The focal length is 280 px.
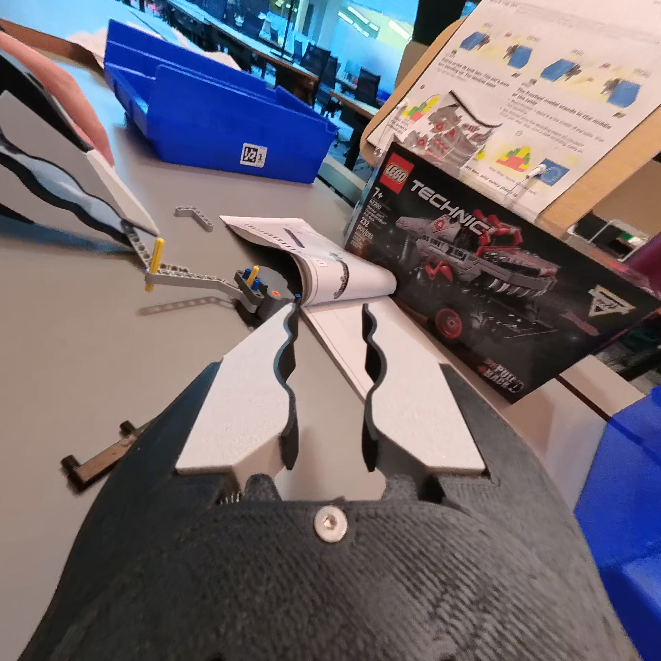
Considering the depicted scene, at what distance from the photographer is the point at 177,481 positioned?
2.35 inches

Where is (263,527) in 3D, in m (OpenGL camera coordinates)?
(-0.012, -0.035, -0.049)

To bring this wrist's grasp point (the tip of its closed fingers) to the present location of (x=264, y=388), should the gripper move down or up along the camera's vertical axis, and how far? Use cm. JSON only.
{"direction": "down", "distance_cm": 3.2}

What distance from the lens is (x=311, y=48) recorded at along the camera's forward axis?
3262mm

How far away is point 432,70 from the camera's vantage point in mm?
413

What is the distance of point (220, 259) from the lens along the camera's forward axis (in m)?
0.274

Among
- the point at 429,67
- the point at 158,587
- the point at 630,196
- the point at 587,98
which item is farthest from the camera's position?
the point at 630,196

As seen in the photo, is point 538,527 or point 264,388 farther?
point 264,388

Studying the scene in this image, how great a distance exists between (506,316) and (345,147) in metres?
5.259

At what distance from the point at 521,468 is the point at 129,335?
0.215 metres

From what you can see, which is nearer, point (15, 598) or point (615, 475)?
point (15, 598)

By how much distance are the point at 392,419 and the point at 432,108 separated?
0.477 m

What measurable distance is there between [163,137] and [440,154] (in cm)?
36.5

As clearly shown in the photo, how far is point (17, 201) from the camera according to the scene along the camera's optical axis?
0.616ft

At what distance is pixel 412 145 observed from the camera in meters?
0.395

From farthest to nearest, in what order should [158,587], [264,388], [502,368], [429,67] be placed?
[429,67]
[502,368]
[264,388]
[158,587]

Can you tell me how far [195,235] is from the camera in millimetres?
286

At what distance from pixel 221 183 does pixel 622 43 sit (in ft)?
1.626

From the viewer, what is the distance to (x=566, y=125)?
31.9 centimetres

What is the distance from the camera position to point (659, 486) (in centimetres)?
16.4

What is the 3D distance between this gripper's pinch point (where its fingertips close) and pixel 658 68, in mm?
446

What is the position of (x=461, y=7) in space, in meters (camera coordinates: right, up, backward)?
(0.634, 1.563, -1.343)

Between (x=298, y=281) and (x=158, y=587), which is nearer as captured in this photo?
(x=158, y=587)

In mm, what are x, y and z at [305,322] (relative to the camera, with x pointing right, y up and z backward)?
(-23, 8, -257)

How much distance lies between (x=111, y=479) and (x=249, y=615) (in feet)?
0.137

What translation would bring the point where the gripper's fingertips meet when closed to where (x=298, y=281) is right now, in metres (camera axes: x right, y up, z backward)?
(-0.034, 0.038, -0.145)

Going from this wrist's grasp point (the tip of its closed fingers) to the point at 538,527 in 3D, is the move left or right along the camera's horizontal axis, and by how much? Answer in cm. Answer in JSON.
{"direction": "right", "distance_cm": 4.0}
